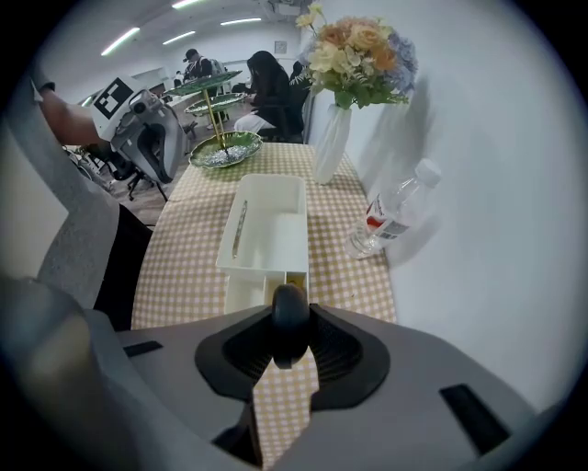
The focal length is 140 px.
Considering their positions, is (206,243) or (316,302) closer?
(316,302)

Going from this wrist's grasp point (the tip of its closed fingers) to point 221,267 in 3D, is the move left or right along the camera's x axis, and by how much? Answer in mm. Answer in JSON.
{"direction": "left", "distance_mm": 86}

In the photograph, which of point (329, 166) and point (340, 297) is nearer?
point (340, 297)

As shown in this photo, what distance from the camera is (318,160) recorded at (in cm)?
32.7

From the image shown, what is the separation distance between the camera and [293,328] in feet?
0.286

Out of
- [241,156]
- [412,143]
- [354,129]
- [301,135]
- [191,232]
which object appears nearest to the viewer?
[412,143]

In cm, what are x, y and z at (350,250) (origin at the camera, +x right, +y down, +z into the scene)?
(11.8, 2.8, 28.3)

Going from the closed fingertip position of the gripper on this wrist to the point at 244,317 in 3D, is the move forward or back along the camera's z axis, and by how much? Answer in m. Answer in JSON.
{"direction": "back", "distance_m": 0.025}

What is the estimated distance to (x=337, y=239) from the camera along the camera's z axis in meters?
0.313

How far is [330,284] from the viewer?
266mm

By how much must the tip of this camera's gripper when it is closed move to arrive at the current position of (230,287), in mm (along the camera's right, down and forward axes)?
(-97, 28, 99)

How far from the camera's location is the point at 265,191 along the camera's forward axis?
0.278 meters

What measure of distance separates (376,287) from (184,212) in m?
0.506

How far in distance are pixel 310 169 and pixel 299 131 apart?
1359 millimetres

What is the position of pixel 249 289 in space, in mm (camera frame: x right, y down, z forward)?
(-84, 96, 241)

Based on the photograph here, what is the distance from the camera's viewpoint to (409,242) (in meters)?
0.235

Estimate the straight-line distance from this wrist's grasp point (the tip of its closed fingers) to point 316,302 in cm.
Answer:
16.4

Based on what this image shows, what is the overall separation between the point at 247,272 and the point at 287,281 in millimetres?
53

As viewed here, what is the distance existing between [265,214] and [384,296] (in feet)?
1.074

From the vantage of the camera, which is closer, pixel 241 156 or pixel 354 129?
pixel 241 156

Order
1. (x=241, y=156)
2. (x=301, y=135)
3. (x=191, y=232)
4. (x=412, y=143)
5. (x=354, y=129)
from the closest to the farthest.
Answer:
(x=412, y=143) < (x=191, y=232) < (x=241, y=156) < (x=354, y=129) < (x=301, y=135)

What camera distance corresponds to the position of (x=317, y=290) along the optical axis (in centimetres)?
25.9

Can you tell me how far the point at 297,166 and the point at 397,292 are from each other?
1.477 feet

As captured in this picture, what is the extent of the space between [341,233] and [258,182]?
0.216 m

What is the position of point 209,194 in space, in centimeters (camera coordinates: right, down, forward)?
(-23.9, -12.0, 34.7)

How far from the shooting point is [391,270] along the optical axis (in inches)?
10.98

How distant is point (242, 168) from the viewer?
40.4cm
